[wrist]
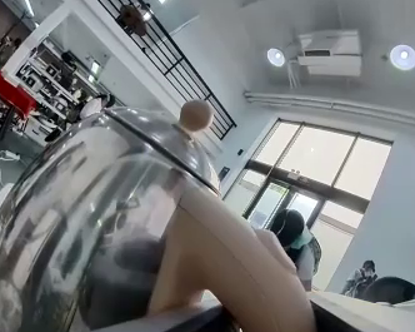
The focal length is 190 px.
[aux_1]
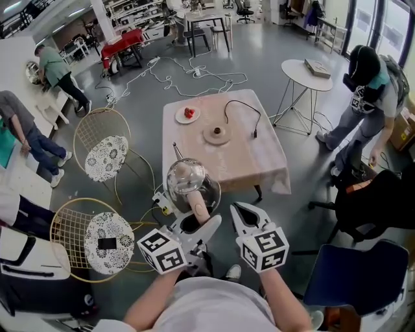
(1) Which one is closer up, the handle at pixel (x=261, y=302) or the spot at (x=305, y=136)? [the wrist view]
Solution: the handle at pixel (x=261, y=302)
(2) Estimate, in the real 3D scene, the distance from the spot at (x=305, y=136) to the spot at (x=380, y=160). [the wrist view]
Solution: around 6.6 ft
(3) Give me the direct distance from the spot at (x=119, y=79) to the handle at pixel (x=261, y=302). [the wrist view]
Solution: around 18.9 ft
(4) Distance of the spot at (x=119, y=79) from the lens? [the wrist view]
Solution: around 15.9 ft
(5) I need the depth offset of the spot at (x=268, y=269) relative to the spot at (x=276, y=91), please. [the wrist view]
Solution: around -17.3 ft
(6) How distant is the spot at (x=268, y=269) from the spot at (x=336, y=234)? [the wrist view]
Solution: around 12.7 ft
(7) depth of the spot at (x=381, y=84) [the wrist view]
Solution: around 10.1 ft
